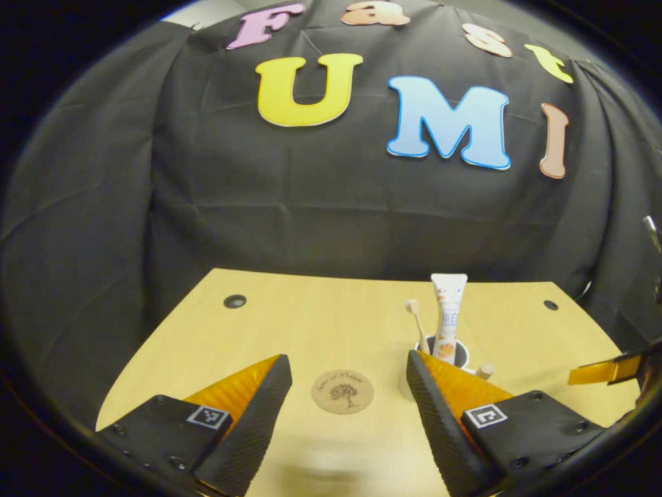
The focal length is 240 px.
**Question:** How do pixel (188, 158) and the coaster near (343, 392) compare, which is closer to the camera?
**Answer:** Looking at pixel (188, 158) and the coaster near (343, 392), the camera sits closer to the coaster near (343, 392).

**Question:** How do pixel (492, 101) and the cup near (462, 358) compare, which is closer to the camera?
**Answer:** Looking at pixel (492, 101) and the cup near (462, 358), the camera sits closer to the cup near (462, 358).

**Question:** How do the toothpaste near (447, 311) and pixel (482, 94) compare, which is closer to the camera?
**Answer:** Looking at the toothpaste near (447, 311) and pixel (482, 94), the camera sits closer to the toothpaste near (447, 311).

